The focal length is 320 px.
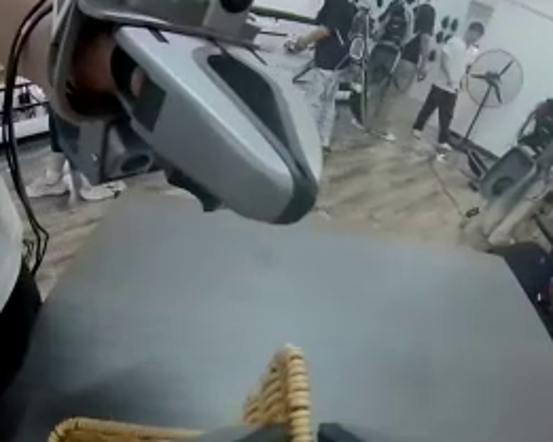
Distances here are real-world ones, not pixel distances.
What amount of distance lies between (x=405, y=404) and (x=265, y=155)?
348 millimetres

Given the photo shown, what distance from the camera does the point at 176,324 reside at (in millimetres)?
367

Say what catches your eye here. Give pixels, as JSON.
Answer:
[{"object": "lid", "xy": [287, 428]}]

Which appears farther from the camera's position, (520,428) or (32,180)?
(32,180)

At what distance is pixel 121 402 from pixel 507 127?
5135 millimetres

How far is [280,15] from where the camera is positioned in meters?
3.593

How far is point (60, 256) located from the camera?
4.703 feet

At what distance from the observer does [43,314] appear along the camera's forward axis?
0.340 metres

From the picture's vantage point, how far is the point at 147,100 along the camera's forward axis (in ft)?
0.420

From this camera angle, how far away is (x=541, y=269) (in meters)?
0.917

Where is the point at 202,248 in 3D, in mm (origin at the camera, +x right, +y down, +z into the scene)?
(-114, 41, 484)

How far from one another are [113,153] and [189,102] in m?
0.089

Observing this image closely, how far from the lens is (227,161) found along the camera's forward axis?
11.8 cm

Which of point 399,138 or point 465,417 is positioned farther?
point 399,138

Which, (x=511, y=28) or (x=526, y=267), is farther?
(x=511, y=28)

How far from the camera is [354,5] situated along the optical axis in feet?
7.384

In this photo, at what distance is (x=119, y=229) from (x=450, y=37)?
511.3cm

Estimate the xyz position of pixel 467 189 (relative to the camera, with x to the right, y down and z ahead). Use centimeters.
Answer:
(198.0, -37.8, 303.4)
